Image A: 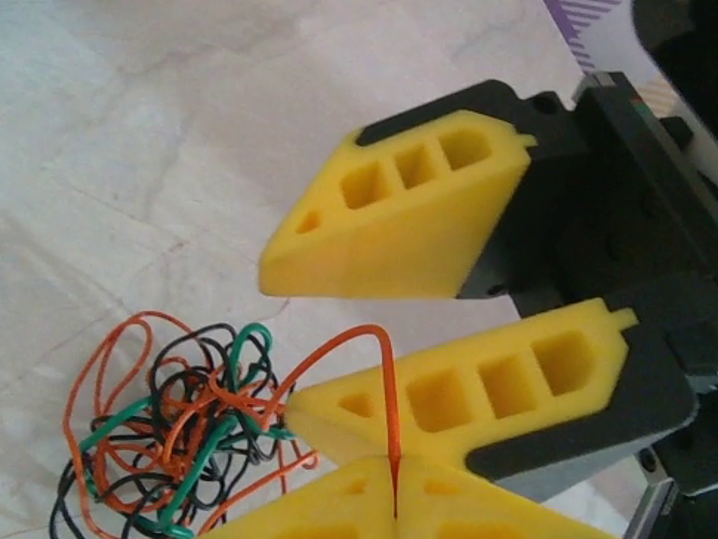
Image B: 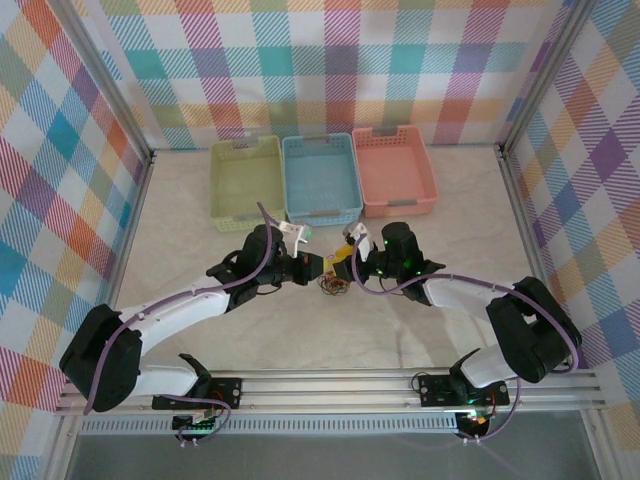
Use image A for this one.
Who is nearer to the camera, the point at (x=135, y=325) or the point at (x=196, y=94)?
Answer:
the point at (x=135, y=325)
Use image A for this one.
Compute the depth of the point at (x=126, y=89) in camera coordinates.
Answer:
259 millimeters
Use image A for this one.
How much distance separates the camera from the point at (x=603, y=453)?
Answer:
94 millimeters
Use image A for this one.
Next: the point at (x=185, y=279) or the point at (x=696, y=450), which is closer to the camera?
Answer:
the point at (x=696, y=450)
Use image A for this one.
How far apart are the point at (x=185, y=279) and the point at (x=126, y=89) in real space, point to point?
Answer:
89 millimeters
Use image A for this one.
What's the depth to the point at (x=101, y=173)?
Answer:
240 millimeters
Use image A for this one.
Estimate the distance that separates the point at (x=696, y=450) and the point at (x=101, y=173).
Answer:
227 millimeters
